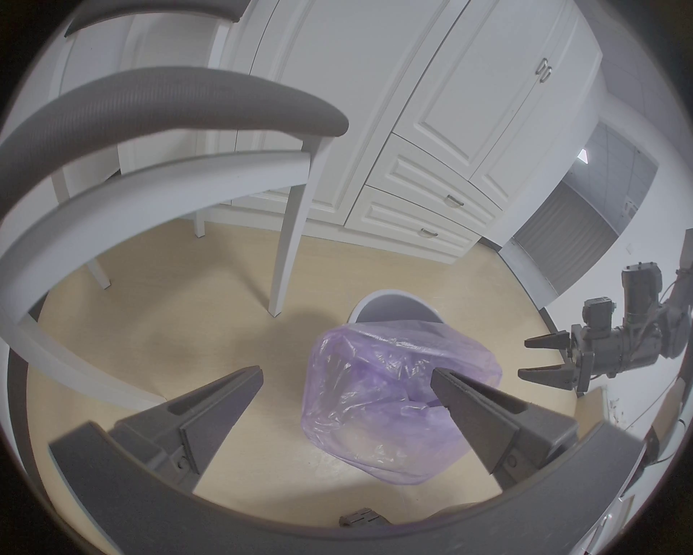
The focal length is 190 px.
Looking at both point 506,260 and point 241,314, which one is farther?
point 506,260

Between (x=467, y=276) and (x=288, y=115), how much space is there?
1309 mm

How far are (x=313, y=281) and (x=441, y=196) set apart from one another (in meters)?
0.58

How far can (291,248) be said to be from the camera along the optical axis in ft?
0.98

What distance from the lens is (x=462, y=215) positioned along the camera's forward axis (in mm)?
754

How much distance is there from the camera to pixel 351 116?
397mm

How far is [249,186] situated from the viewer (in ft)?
0.49

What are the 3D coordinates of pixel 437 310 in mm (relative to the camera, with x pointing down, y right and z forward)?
(135, 385, 740)

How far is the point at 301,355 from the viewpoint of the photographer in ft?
1.38

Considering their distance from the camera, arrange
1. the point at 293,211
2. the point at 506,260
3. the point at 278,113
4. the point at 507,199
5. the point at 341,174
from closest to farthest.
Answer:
the point at 278,113 < the point at 293,211 < the point at 341,174 < the point at 507,199 < the point at 506,260

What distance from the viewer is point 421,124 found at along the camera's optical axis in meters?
0.43

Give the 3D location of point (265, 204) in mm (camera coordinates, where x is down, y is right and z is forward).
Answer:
(-238, -261, 553)

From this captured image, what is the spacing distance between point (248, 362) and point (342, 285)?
1.198 feet

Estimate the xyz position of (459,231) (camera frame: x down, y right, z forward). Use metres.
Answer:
(-0.235, 0.563, 0.833)

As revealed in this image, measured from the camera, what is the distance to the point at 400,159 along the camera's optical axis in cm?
51.4

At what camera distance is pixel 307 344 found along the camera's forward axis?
1.465 feet

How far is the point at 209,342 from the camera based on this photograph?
347 mm

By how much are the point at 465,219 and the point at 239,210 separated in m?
0.95

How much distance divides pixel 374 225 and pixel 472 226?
54.4cm

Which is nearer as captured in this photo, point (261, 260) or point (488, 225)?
point (261, 260)

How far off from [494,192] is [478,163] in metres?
0.21

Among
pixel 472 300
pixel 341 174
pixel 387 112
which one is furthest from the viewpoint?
pixel 472 300

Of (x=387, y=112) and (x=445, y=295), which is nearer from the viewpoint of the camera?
(x=387, y=112)
